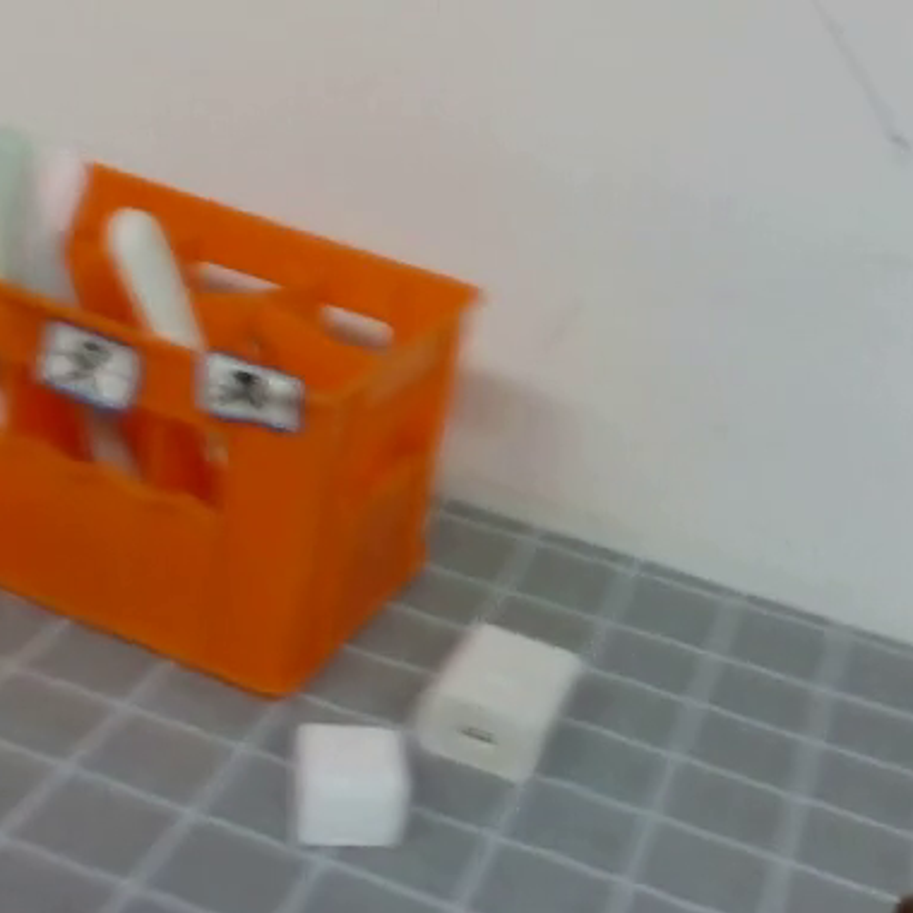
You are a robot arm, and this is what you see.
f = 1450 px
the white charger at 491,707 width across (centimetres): 4.5
